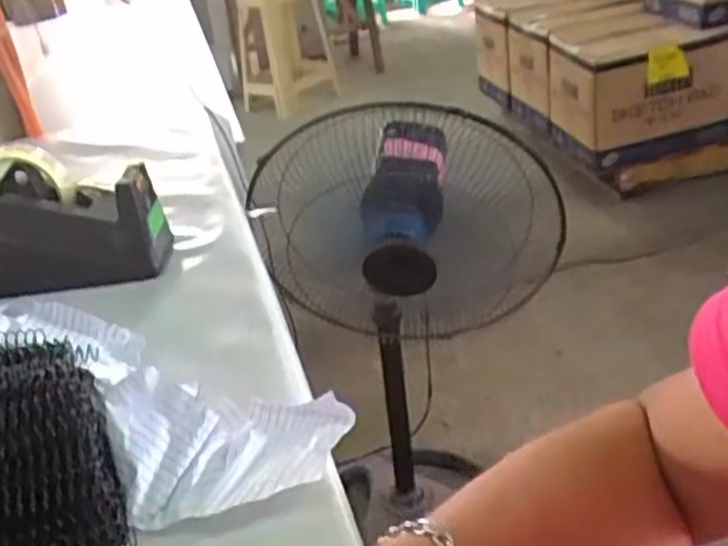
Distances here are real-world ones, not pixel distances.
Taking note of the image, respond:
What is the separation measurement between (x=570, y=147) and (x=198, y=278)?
1.81 metres

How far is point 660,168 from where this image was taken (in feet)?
7.17

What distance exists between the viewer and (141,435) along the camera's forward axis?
46.5 centimetres

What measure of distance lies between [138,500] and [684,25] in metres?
1.97

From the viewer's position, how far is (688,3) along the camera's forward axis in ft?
6.52

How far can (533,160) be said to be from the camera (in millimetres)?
970

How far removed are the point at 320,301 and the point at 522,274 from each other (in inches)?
10.86

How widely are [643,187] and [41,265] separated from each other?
1.90 meters

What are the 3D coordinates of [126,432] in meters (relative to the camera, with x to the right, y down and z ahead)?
(-0.141, 0.095, 0.464)

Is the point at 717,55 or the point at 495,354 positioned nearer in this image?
the point at 495,354

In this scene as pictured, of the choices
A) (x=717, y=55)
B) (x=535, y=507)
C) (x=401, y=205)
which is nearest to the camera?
(x=535, y=507)

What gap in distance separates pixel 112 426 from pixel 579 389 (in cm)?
147.2

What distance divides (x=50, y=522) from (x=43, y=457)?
3.5cm

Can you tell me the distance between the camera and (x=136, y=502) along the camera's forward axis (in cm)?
43.7

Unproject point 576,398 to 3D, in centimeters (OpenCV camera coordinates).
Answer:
(46.8, 27.7, 176.2)

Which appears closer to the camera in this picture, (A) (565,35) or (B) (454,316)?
(B) (454,316)

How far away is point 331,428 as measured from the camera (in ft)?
1.51

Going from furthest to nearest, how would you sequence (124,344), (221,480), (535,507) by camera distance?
(124,344) → (221,480) → (535,507)

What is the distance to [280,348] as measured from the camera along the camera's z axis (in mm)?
576

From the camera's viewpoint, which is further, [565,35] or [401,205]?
[565,35]

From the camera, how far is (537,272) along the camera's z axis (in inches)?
41.73

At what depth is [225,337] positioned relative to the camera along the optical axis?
0.59m

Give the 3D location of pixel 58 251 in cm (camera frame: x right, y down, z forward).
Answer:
(-26.0, -1.8, 66.4)
